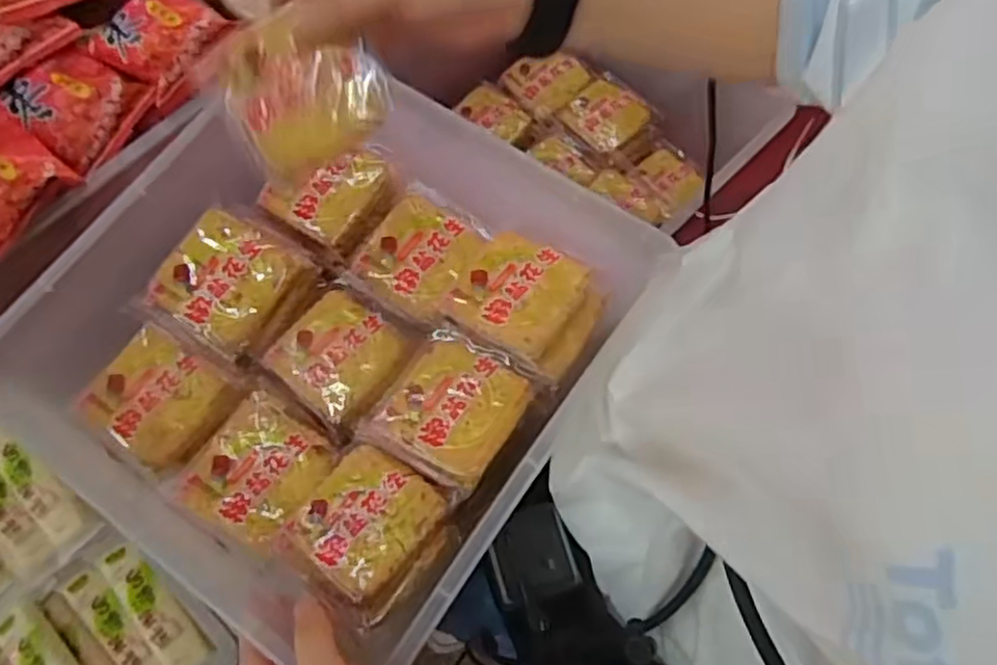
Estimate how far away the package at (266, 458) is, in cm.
41.8
